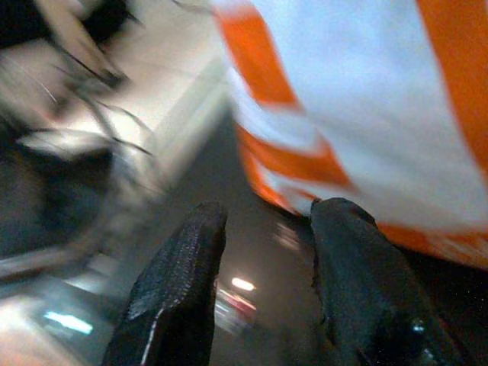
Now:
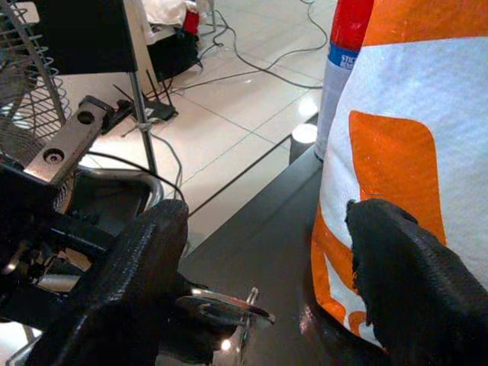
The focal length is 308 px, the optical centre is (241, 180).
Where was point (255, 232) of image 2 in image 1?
[200, 157]
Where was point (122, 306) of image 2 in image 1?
on the gripper
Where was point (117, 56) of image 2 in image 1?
[29, 27]
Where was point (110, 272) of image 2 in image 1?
on the gripper
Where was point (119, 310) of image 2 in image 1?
on the gripper
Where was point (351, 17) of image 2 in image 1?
out of view
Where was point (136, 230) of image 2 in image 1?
on the gripper
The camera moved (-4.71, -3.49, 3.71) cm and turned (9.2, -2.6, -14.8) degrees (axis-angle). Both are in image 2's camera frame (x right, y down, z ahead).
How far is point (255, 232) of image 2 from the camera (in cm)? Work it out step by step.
Same point in image 1: (200, 157)
Lens distortion: small
With the camera's turn undone = (200, 157) rotated by (-9.2, 2.6, 14.8) degrees = (215, 198)
Shift in x = 215 - 255 = -40 px
Pixels from centre = 215 - 241 = -26 px
Depth = (focal length · move right - pixels from centre · move ahead) / shift = (308 · (-4.71) - (-26) · 3.71) / (-40) = (-1450.68 - (-96.46)) / (-40) = -1354.22 / (-40) = 33.9 cm
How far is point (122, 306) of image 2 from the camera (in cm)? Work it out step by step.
Same point in image 1: it moves with the camera, so can't triangulate
Estimated depth ≈ 6.0 cm
